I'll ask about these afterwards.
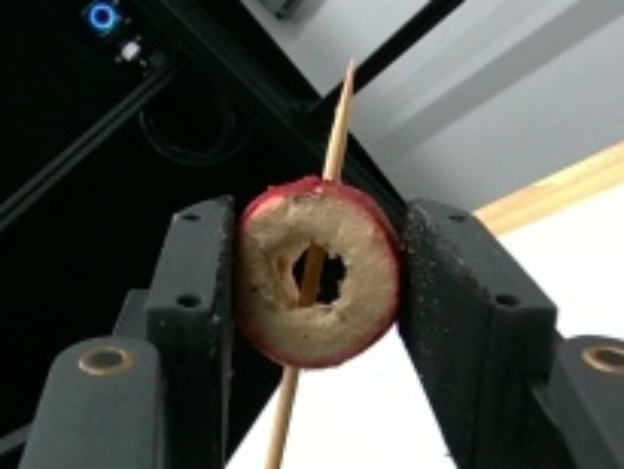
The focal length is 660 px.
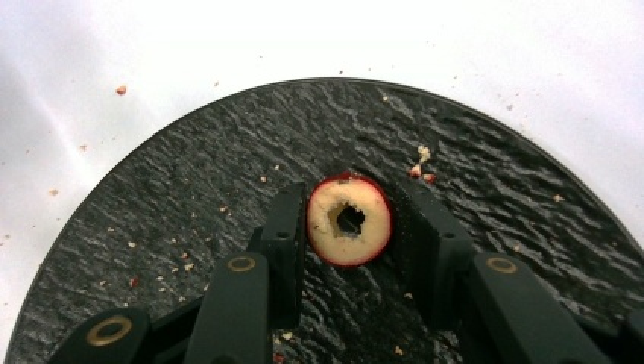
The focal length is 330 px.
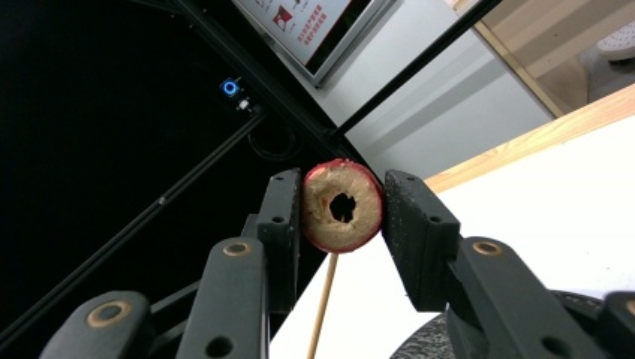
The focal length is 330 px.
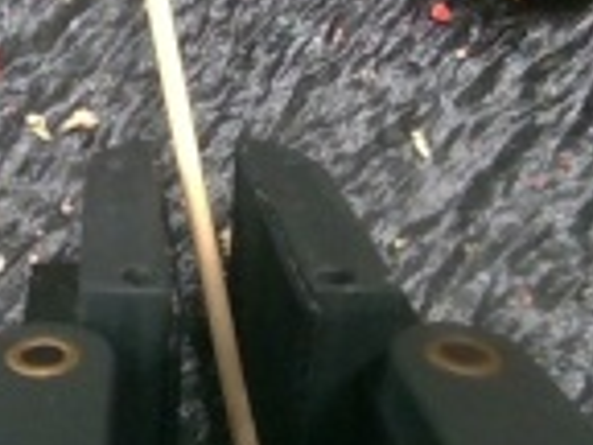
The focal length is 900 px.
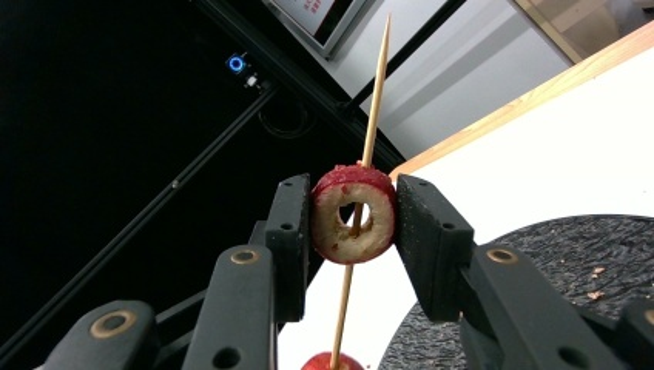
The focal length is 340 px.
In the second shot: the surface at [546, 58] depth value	0.132 m
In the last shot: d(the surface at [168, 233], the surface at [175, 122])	0.437 m
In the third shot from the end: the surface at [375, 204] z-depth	0.106 m
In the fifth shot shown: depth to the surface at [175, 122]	1.302 m
